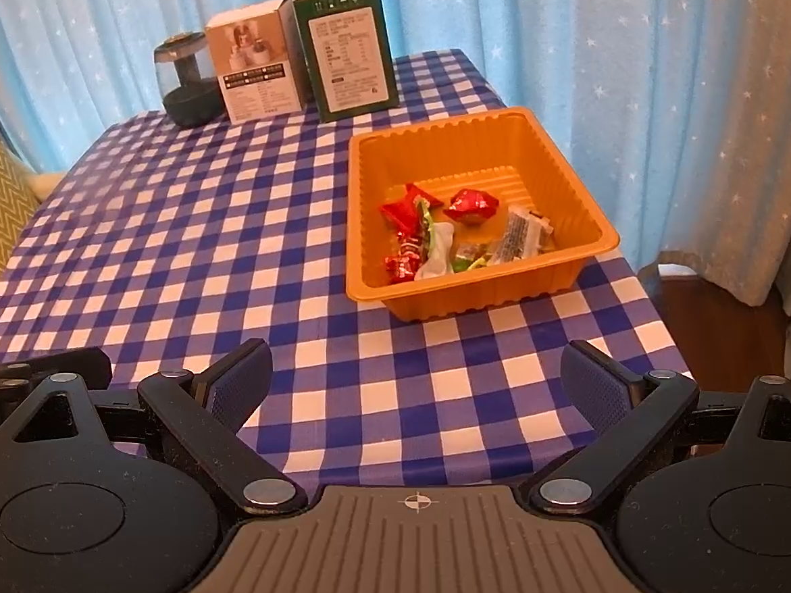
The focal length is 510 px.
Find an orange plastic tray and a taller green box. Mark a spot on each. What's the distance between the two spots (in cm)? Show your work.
Orange plastic tray: at (498, 152), depth ≈ 59.5 cm
Taller green box: at (337, 9), depth ≈ 67.7 cm
Gap across the image ≈ 30.9 cm
Depth gap = 67.7 − 59.5 = 8.2 cm
Straight-line distance = √(gap across the image² + depth gap²) = √(30.9² + 8.2²) = 32.0 cm
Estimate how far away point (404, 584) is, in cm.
4.2
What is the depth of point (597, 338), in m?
0.384
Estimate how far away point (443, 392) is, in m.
0.369
